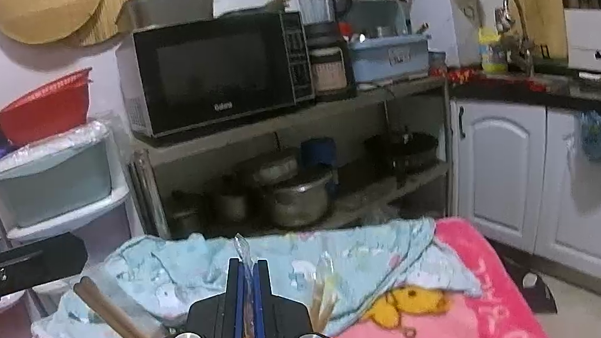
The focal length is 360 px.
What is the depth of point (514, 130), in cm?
103.9
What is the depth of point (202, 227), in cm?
115.3
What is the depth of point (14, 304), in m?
0.764
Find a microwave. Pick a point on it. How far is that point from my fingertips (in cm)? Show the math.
Where the fingertips would meet: pixel (249, 281), depth: about 12.9 cm
Microwave: pixel (209, 73), depth: about 84.0 cm
Ahead = object depth - fingertip depth = 84.0 - 12.9 = 71.1 cm
Right of the fingertips: about -9.2 cm
Down from the fingertips: about -29.8 cm
Total distance = sqrt(ahead^2 + right^2 + down^2) = sqrt(71.1^2 + (-9.2)^2 + (-29.8)^2) = 77.6 cm
